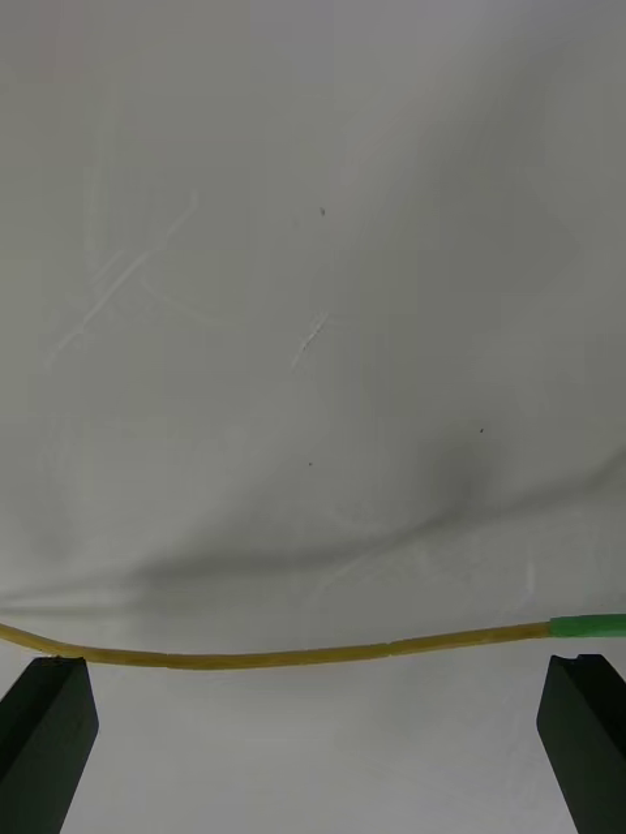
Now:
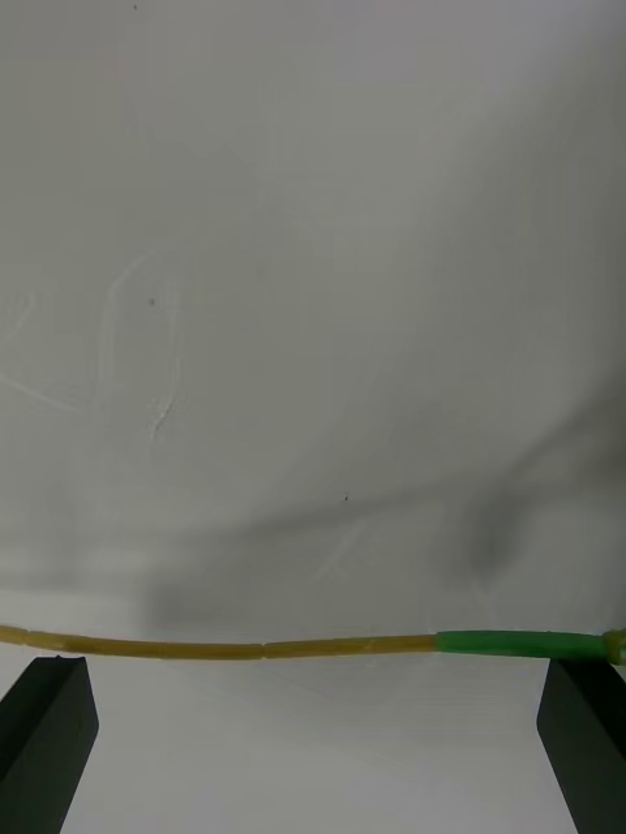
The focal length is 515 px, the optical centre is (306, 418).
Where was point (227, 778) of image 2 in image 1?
[305, 718]
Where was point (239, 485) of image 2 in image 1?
[374, 408]
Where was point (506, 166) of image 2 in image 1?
out of view
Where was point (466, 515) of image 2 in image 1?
[588, 445]
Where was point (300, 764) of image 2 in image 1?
[380, 701]
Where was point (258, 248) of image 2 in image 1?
[441, 149]
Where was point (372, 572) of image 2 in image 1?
[489, 503]
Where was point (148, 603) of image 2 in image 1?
[256, 536]
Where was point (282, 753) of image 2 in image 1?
[364, 691]
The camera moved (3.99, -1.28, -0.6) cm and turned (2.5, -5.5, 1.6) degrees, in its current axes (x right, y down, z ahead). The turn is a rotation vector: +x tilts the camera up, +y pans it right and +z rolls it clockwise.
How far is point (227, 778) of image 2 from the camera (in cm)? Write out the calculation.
Same point in image 1: (305, 718)
Lens distortion: small
With the camera's turn undone = (305, 718) rotated by (-2.5, 5.5, -1.6) degrees = (364, 750)
Shift in x = 364 − 227 = 137 px
Pixels from centre = 364 − 306 = 58 px
Depth = (focal length × move right − pixels from centre × move ahead) / shift = (515 × 3.99 − 58 × (-0.6)) / 137 = (2054.85 − (-34.8)) / 137 = 2089.65 / 137 = 15.3 cm
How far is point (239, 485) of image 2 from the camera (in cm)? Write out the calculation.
Same point in image 1: (374, 408)
Lens distortion: small
With the camera's turn undone = (374, 408) rotated by (-2.5, 5.5, -1.6) degrees = (425, 428)
Shift in x = 425 − 239 = 186 px
Pixels from centre = 425 − 306 = 119 px
Depth = (focal length × move right − pixels from centre × move ahead) / shift = (515 × 3.99 − 119 × (-0.6)) / 186 = (2054.85 − (-71.4)) / 186 = 2126.25 / 186 = 11.4 cm
